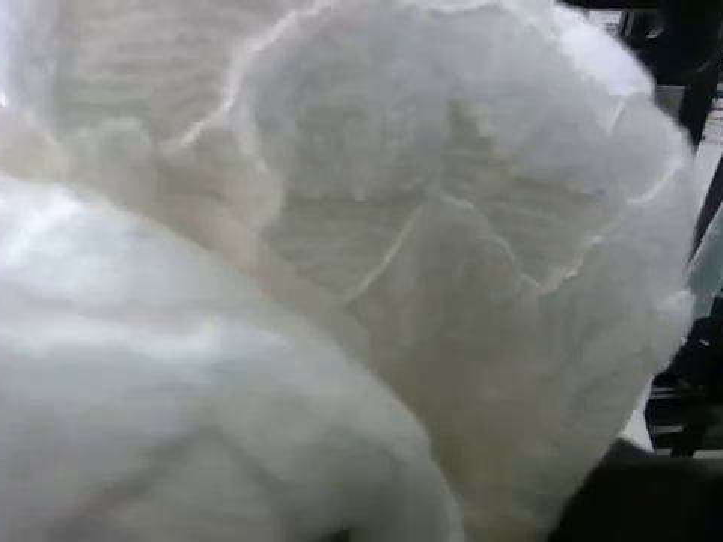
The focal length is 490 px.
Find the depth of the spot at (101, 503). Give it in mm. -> Roughly 34 mm from the viewpoint.
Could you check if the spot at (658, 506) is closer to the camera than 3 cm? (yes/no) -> no
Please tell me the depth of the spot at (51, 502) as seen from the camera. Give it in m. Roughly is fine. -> 0.03 m.
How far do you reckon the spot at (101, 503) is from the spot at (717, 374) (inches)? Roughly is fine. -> Straight line: 33 in.
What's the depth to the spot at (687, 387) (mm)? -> 715 mm, roughly.
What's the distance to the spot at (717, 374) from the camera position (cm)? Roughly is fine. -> The spot at (717, 374) sits about 69 cm away.
